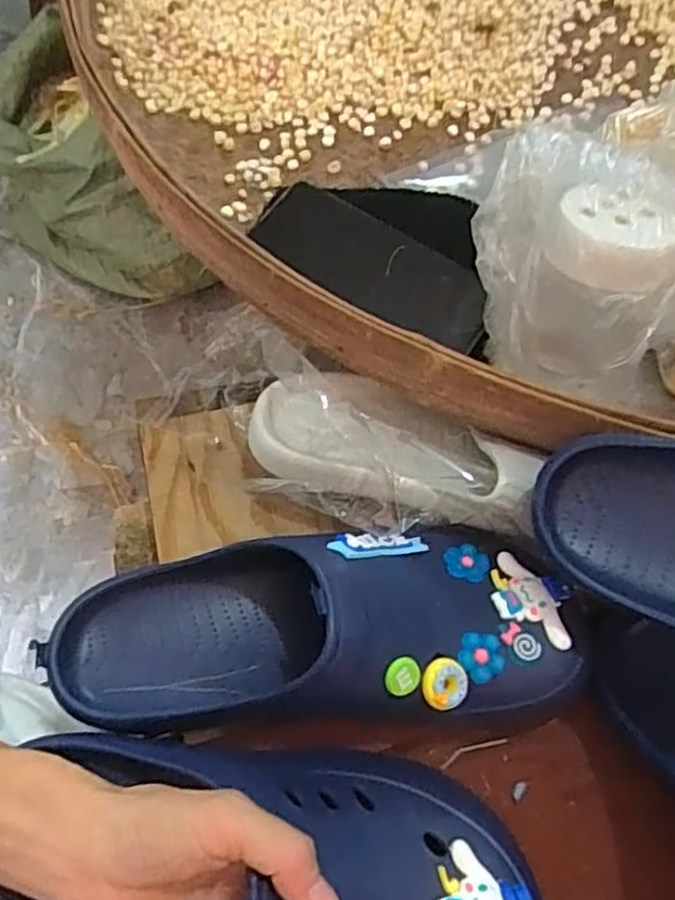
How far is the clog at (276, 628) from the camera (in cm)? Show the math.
Opposite edges: (33, 648), (581, 624)
Real size: about 29.7 cm
Size in the image = sqrt((581 - 33)^2 + (648 - 624)^2) = 549 px
Focal length: about 700 px
Distance from the camera = focal length * real size / size in the image = 700 * 29.7 / 549 = 37.9 cm
